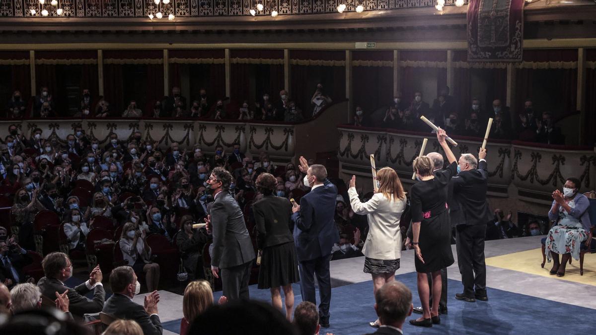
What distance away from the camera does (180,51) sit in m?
22.2

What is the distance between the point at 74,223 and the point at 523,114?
8363 mm

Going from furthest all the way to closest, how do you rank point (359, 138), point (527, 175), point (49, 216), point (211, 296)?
point (359, 138) > point (527, 175) > point (49, 216) > point (211, 296)

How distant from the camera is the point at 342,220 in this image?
1214 cm

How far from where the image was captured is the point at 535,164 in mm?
13578

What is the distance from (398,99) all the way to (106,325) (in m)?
12.6

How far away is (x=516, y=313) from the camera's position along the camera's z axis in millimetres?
6914

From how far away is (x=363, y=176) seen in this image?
672 inches

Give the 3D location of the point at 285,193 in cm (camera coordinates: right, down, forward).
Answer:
(-23, 47, 1356)

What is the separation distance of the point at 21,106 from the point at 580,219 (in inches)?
642

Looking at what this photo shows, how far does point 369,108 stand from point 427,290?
43.7 ft

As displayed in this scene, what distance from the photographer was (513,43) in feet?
47.3

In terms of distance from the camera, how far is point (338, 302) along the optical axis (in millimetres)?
7414

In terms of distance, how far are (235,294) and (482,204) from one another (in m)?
2.51

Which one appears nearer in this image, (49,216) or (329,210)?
(329,210)

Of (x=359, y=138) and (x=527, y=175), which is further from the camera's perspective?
(x=359, y=138)

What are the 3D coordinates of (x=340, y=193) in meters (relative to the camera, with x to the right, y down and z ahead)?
(0.79, 0.49, 14.09)

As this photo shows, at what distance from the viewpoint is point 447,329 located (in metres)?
6.46

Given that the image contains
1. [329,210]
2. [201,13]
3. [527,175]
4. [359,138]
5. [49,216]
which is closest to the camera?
[329,210]

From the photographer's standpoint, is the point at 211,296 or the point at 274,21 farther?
the point at 274,21

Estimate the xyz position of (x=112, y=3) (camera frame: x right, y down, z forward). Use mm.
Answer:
(-5245, -4661, 21625)

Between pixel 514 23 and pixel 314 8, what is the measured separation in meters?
6.39

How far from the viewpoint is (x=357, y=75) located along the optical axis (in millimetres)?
19531
